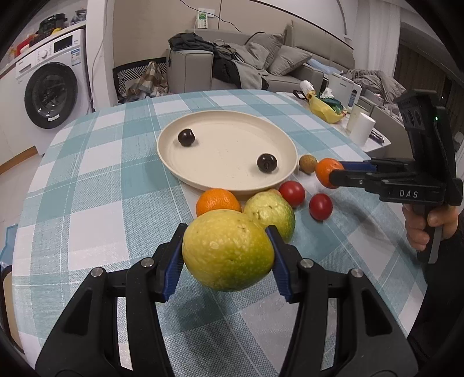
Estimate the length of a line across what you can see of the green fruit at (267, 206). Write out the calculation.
True size ≈ 5.0 cm
Edges: (252, 196), (295, 226)
Apparent size = √((295 − 252)² + (226 − 196)²) = 52 px
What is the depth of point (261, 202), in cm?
16.0
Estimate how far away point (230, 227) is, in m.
0.09
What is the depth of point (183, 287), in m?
0.14
